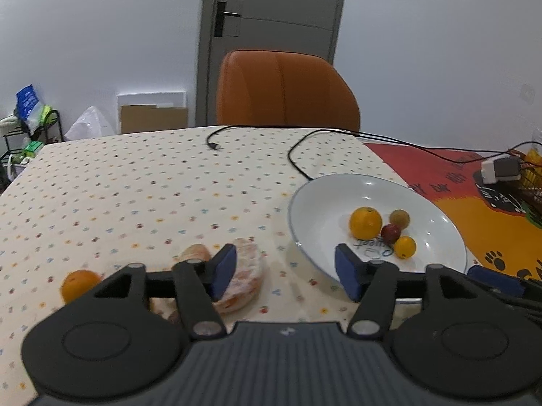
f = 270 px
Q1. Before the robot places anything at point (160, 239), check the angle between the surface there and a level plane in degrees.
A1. 0

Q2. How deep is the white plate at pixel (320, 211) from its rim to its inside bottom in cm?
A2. 3.4

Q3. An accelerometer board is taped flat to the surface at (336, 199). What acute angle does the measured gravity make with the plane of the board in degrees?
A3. 50

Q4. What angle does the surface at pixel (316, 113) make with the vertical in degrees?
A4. 21

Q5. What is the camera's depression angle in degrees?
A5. 36

